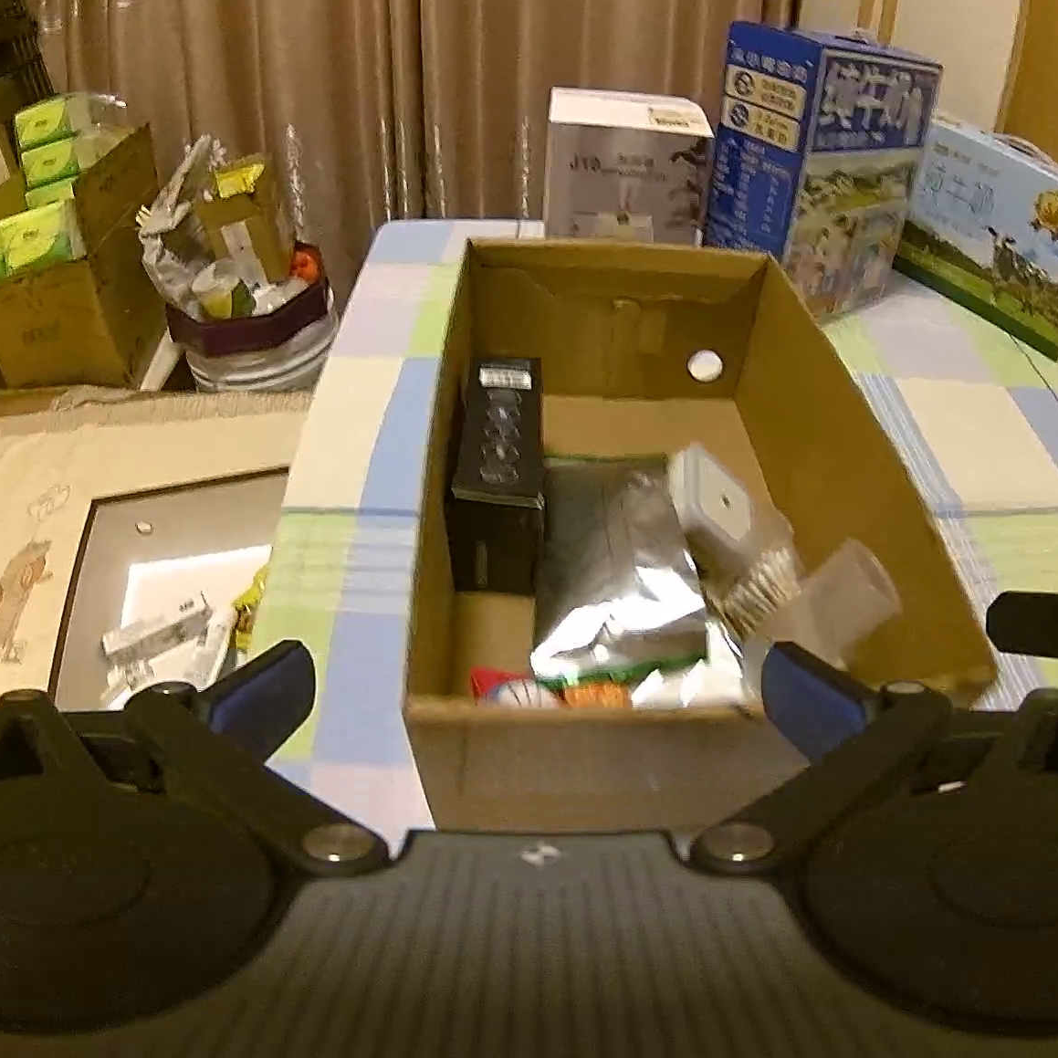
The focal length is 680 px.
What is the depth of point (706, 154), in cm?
50.3
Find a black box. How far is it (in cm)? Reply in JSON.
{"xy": [495, 499], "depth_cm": 33.0}
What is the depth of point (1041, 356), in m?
0.630
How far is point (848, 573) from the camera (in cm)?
26.6
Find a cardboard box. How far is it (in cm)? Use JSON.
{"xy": [824, 120], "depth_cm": 44.4}
